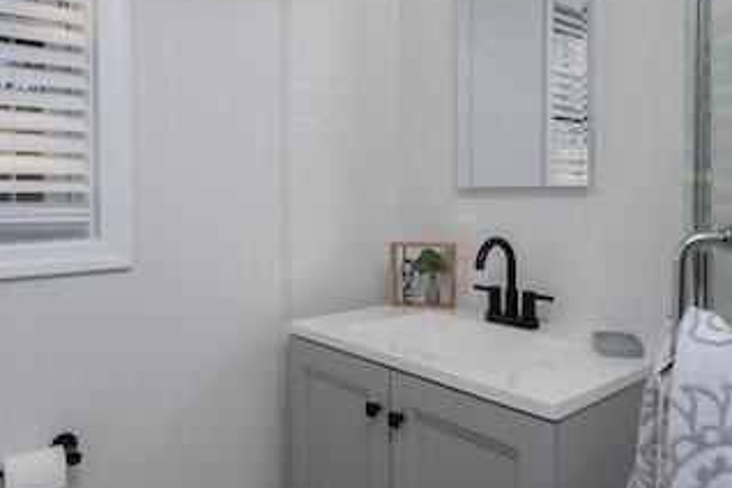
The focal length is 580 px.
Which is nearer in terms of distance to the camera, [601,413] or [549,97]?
[601,413]

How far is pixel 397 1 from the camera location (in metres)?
1.90

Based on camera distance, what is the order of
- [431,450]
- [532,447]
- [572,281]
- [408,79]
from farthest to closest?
[408,79], [572,281], [431,450], [532,447]

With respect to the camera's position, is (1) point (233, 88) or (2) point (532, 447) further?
(1) point (233, 88)

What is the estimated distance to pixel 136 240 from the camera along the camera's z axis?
1.43 meters

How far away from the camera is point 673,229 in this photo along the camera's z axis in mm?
1286

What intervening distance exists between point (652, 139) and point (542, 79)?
0.35m

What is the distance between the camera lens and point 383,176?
1.92 meters

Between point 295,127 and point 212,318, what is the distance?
586 millimetres

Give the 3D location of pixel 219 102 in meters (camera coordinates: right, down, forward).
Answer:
(-0.39, -0.38, 1.53)

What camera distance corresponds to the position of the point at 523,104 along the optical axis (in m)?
1.56

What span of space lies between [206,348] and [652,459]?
1.11 metres

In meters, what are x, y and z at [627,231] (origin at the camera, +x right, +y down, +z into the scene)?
(0.63, -0.04, 1.37)

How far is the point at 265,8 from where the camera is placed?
1588 millimetres

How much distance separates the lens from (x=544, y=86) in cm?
151

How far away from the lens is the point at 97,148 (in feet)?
4.49

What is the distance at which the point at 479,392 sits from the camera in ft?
3.57

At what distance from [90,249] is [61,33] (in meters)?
0.50

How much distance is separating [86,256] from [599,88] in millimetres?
1293

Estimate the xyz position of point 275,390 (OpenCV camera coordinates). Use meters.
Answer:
(-0.25, 0.41, 1.70)

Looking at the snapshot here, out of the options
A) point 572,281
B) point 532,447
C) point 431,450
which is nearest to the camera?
point 532,447

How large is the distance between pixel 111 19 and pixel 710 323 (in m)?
1.35

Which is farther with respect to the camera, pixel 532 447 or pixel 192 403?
pixel 192 403
